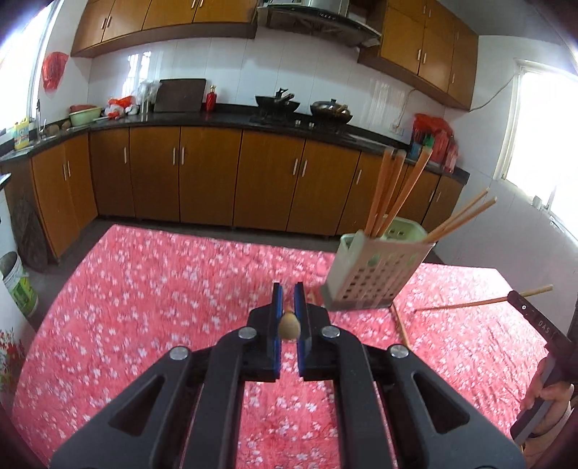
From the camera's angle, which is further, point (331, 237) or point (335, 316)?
point (331, 237)

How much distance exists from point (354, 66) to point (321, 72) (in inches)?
12.53

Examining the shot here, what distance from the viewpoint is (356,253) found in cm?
26.6

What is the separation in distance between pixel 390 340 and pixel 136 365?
13.96 inches

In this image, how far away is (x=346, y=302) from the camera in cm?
32.6

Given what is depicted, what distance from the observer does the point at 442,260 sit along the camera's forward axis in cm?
180.7

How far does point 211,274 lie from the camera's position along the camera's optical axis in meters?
0.342

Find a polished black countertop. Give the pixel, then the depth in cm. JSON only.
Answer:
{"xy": [216, 117], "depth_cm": 124.5}

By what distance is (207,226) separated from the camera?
5.104 feet

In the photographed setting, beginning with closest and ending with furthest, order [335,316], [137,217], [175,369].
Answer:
[175,369], [335,316], [137,217]

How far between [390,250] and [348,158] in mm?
1229

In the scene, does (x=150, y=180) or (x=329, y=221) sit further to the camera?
(x=329, y=221)

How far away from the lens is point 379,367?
0.064m

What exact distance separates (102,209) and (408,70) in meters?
2.621

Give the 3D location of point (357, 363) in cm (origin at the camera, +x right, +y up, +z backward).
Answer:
(2.2, -4.1, -6.0)

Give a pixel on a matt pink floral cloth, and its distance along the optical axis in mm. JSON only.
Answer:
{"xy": [144, 288], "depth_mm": 281}

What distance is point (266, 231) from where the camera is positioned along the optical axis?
165.2cm

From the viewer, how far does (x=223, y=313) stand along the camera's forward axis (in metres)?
0.287

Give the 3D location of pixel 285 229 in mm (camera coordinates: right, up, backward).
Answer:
(-22, 41, -1608)

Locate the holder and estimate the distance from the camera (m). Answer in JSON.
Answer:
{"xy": [375, 274], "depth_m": 0.293}
